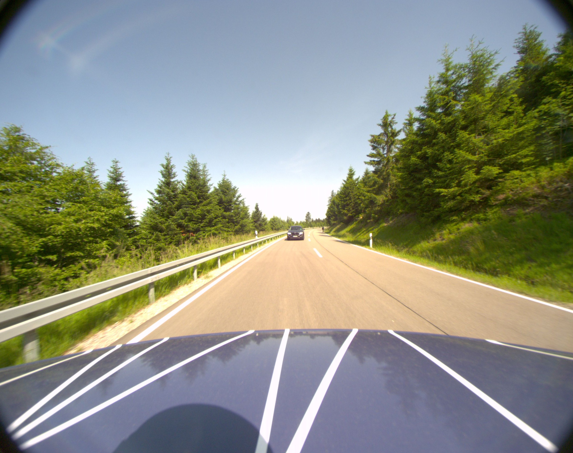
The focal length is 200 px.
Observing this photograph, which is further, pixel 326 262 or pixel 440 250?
pixel 440 250

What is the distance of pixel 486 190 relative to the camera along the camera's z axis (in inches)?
418

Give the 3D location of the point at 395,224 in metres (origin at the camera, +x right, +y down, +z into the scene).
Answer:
(10.13, -0.43, 18.88)

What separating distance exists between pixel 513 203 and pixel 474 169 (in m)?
2.68

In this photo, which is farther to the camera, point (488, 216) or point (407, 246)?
point (407, 246)

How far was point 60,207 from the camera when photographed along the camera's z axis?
853 cm

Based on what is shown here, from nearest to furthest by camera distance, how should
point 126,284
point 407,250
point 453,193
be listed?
1. point 126,284
2. point 453,193
3. point 407,250

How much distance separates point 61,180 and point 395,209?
24.3 m

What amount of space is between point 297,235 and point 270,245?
286 inches

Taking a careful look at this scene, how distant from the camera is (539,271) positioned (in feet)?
20.0

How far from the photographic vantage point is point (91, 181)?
32.7ft

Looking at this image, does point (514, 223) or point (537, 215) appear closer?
point (537, 215)

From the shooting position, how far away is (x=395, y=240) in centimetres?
1530

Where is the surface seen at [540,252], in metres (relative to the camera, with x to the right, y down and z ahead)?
(8.20, 0.75, 6.53)

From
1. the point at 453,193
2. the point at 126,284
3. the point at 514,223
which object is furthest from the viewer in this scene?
the point at 453,193

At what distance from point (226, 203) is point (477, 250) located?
23357 millimetres

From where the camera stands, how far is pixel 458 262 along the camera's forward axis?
28.5 feet

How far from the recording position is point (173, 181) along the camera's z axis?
2065 centimetres

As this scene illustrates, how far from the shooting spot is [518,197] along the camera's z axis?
895cm

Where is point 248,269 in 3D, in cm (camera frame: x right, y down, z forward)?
(-157, 165, 808)

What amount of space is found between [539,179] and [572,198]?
2255mm

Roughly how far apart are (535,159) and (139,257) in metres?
29.3

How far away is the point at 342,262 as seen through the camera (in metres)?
9.18
